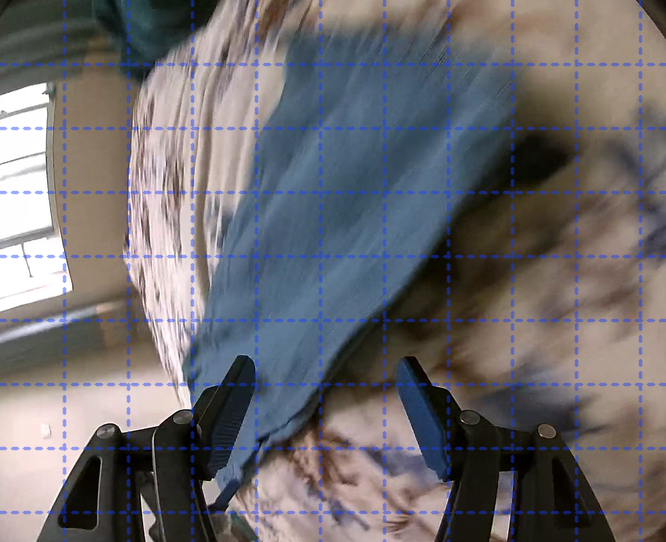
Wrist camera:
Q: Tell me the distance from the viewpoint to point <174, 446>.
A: The distance from the camera to point <174, 446> is 5.3 centimeters.
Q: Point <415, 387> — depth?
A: In this image, the depth of point <415, 387> is roughly 9.3 centimeters.
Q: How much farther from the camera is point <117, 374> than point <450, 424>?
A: Relative to the camera, point <117, 374> is deeper than point <450, 424> by 151.0 centimeters.
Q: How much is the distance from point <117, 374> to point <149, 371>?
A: Straight-line distance, point <117, 374> to point <149, 371>: 28.4 centimeters.
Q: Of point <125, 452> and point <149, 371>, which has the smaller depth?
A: The nearer to the camera, of point <125, 452> and point <149, 371>, is point <125, 452>.
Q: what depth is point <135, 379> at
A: The depth at point <135, 379> is 163.2 centimeters.
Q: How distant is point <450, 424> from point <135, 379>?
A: Taking depth into account, point <135, 379> and point <450, 424> are 232.8 centimeters apart.
